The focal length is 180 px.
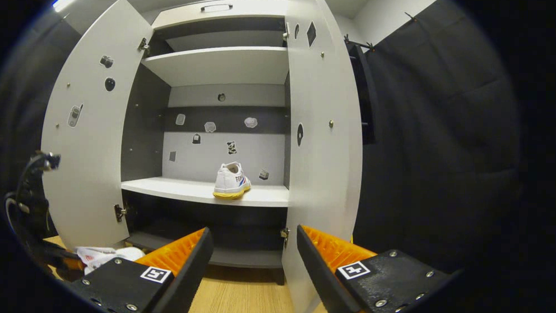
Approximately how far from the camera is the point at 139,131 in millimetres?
460

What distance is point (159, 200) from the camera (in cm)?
60.0

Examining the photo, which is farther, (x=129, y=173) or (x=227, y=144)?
(x=227, y=144)

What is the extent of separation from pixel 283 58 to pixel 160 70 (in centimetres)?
44.1

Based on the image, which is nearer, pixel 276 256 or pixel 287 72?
pixel 276 256

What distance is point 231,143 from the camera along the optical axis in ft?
2.21

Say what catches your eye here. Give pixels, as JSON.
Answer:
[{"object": "shelf", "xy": [182, 189]}]

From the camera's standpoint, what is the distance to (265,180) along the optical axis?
2.265 feet

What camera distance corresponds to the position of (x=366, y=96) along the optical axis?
887mm

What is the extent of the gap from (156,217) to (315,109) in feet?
2.35

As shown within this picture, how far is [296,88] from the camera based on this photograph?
33.7cm

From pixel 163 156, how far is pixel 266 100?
51.2cm

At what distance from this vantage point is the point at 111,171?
32.4cm

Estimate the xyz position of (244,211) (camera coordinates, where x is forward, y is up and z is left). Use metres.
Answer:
(0.665, -0.245, 0.126)

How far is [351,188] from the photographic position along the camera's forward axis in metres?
0.14

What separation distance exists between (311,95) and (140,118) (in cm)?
54.9

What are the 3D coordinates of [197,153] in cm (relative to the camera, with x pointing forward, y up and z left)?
(66.1, 1.1, 31.8)

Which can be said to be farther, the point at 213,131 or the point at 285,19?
the point at 213,131
